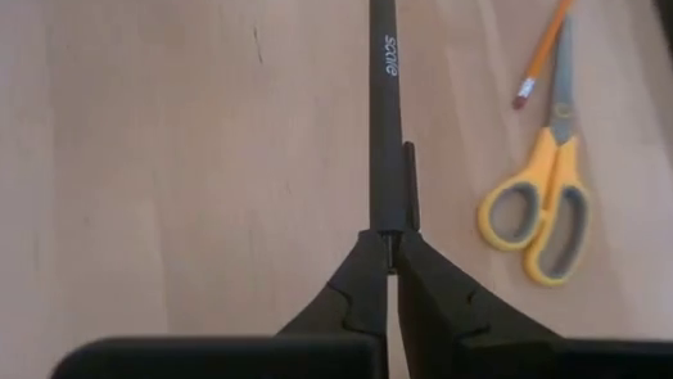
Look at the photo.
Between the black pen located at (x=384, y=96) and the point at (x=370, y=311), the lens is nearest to the point at (x=370, y=311).
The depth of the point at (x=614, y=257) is 272 millimeters.
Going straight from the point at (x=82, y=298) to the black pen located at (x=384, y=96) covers 185 millimeters.
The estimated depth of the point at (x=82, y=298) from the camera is 211 millimeters.
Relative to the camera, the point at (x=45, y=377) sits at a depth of 202 millimeters.
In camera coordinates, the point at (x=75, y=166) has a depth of 223 millimeters.
